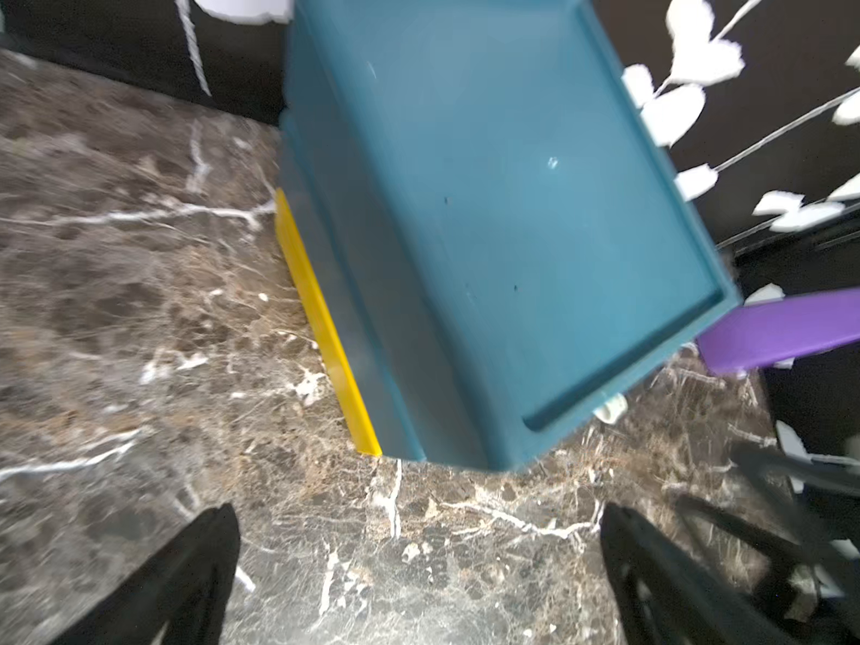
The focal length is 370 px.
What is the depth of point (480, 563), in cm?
33.9
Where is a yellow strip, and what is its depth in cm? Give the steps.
Pixel: (288, 246)
Opposite edges: (277, 206), (370, 454)
Size in pixels = √((370 − 277)² + (454 − 206)²) = 265 px
Physical size ≈ 19.5 cm
Distance from the camera = focal length × physical size ÷ size in pixels = 370 × 19.5 ÷ 265 = 27.2 cm
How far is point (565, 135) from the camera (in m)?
0.186
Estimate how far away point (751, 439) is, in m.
0.546
